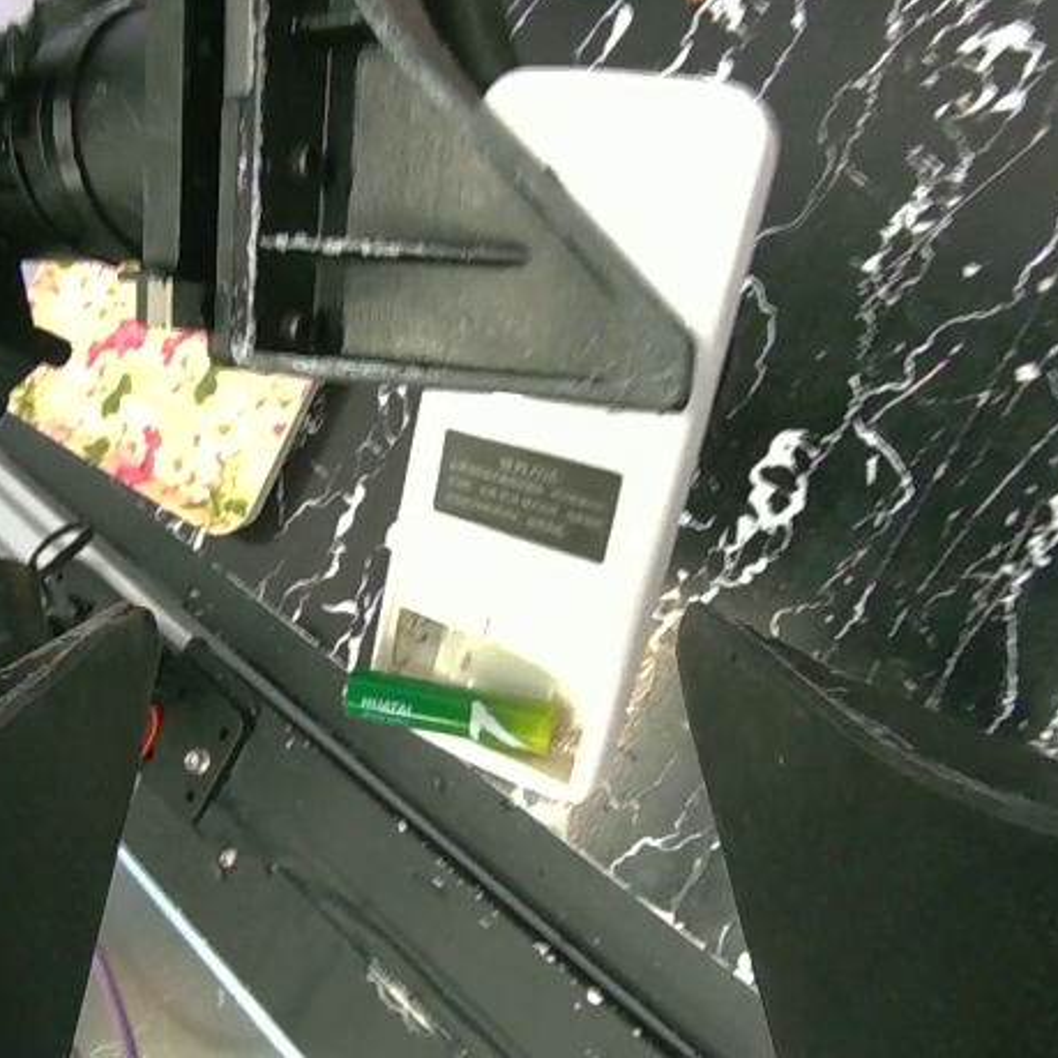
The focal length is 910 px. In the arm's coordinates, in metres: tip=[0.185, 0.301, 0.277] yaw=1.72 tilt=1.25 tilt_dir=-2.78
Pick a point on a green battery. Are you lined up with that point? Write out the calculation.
Green battery: pixel (501, 722)
Spot straight below the gripper: (515, 658)
Error right in the image ≈ -0.005 m
Error up in the image ≈ -0.011 m
Image right, in the arm's axes = (cos(yaw), sin(yaw)) = (cos(1.72), sin(1.72)) = (-0.149, 0.989)
Image up, in the arm's axes = (-sin(yaw), cos(yaw)) = (-0.989, -0.149)
Move = error right × image right + error up × image up = -0.005 × (-0.149, 0.989) + (-0.011) × (-0.989, -0.149) = (0.012, -0.003) m
Goal = tip + move = (0.185, 0.301) + (0.012, -0.003) = (0.197, 0.298) m
Length of the move = √(0.012² + (-0.003)²) = 0.012 m
Lined up (within 0.02 m)? 0.012 < 0.02, so yes
